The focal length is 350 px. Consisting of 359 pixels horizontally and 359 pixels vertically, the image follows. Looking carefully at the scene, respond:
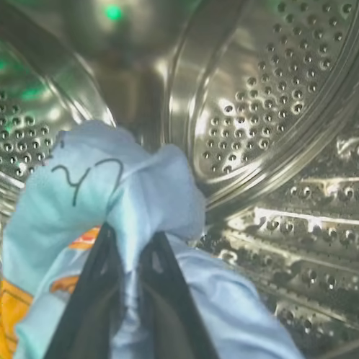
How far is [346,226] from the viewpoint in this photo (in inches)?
13.26

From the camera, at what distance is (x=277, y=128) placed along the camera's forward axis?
41.0cm

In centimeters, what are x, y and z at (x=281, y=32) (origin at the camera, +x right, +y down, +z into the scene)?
(9.9, -14.3, 34.7)

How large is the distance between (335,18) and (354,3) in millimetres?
20

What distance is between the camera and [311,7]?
342 millimetres

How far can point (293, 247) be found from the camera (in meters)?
0.37

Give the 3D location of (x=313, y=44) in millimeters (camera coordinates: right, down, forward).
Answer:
(133, -136, 360)

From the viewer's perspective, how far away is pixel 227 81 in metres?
0.36

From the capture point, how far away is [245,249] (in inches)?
15.91

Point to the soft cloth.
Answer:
(105, 179)

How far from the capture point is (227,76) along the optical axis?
355 mm

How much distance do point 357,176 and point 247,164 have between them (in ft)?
0.39

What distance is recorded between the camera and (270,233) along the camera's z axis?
395 mm
